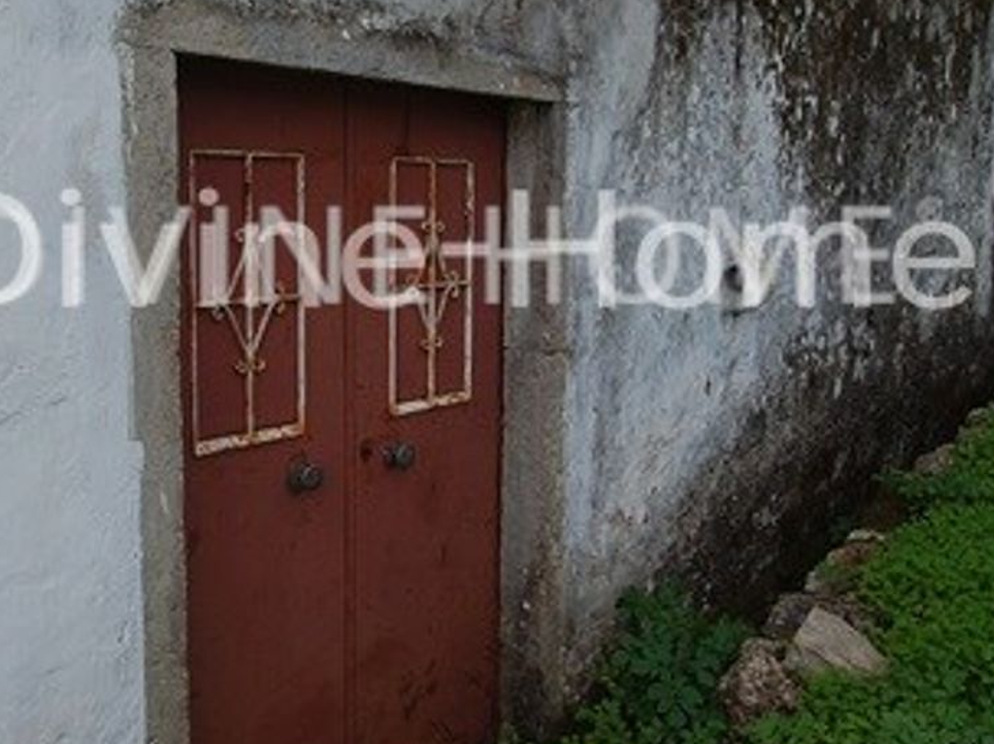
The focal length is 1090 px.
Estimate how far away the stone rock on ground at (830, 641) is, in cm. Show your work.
Edges: (787, 660), (886, 660)
Real size ≈ 34.9 cm
Apparent size = 886 − 787 = 99 px
Depth = focal length × real size ÷ apparent size = 1090 × 34.9 ÷ 99 = 384.3 cm
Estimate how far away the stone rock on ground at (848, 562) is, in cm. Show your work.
Edges: (875, 530), (814, 594)
Real size ≈ 38.5 cm
Apparent size = √((875 − 814)² + (594 − 530)²) = 88 px
Depth = focal length × real size ÷ apparent size = 1090 × 38.5 ÷ 88 = 476.9 cm
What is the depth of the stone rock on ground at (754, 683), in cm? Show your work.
Edges: (745, 639), (771, 714)
Real size ≈ 27.1 cm
Apparent size = √((771 − 745)² + (714 − 639)²) = 79 px
Depth = focal length × real size ÷ apparent size = 1090 × 27.1 ÷ 79 = 373.9 cm
